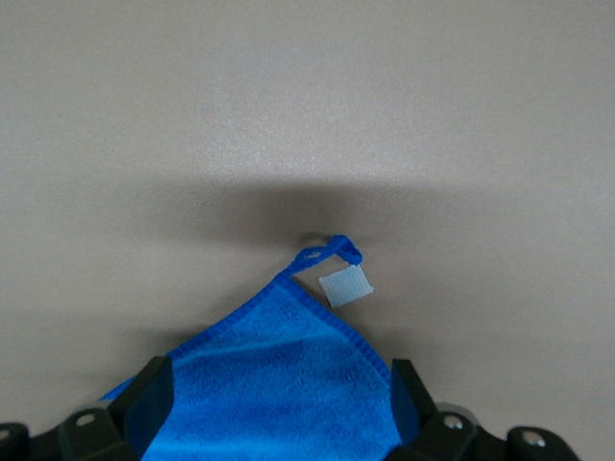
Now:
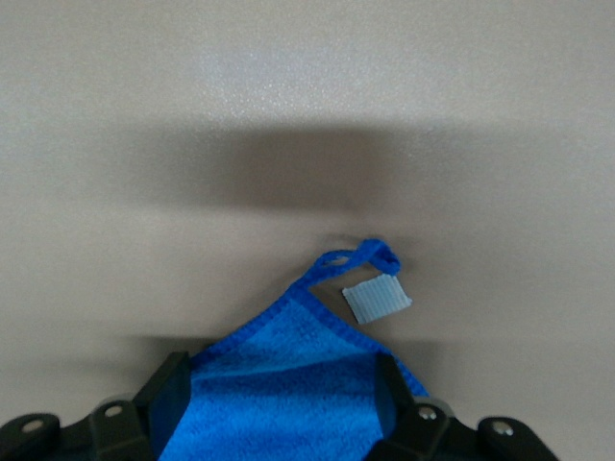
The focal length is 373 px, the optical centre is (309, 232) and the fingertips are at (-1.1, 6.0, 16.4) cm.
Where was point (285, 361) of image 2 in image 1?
[271, 336]
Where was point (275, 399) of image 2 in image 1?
[261, 372]
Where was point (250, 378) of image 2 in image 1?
[240, 354]
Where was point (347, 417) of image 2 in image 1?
[321, 389]
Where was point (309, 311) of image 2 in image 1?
[291, 294]
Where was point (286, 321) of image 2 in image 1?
[273, 302]
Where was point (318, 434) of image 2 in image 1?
[296, 405]
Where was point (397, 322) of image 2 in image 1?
[363, 306]
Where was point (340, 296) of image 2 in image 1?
[316, 283]
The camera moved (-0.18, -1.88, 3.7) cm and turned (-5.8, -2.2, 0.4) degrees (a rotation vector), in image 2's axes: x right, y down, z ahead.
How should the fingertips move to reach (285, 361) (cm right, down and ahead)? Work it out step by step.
Match in image 1: (271, 336)
Lens distortion: small
With the camera's turn undone = (271, 336) rotated by (5.8, 2.2, -0.4) degrees = (287, 296)
Shift in y = 296 - 361 = -65 px
Pixels from centre = 296 - 232 = 64 px
Depth = (focal length * move down - pixels from centre * move ahead) / shift = (373 * (-1.88) - 64 * 3.7) / (-65) = (-701.24 - 236.8) / (-65) = -938.04 / (-65) = 14.4 cm
Right of the camera = (x - centre x) * depth / focal length = (285 - 309) * 14.4 / 373 = -0.9 cm
Down from the camera = (y - centre y) * depth / focal length = (361 - 232) * 14.4 / 373 = 5.0 cm
Offset = (right, down, depth) - fingertips = (-0.9, 5.0, 14.4) - (-1.1, 6.0, 16.4) = (0.2, -1.0, -2.0) cm
Between the fingers? maybe
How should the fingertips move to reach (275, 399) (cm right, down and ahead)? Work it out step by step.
Match in image 1: (261, 372)
Lens distortion: small
With the camera's turn undone = (261, 372) rotated by (5.8, 2.2, -0.4) degrees = (278, 330)
Shift in y = 330 - 399 = -69 px
Pixels from centre = 330 - 232 = 98 px
Depth = (focal length * move down - pixels from centre * move ahead) / shift = (373 * (-1.88) - 98 * 3.7) / (-69) = (-701.24 - 362.6) / (-69) = -1063.84 / (-69) = 15.4 cm
Right of the camera = (x - centre x) * depth / focal length = (275 - 309) * 15.4 / 373 = -1.4 cm
Down from the camera = (y - centre y) * depth / focal length = (399 - 232) * 15.4 / 373 = 6.9 cm
Offset = (right, down, depth) - fingertips = (-1.4, 6.9, 15.4) - (-1.1, 6.0, 16.4) = (-0.3, 0.9, -1.0) cm
Between the fingers? yes
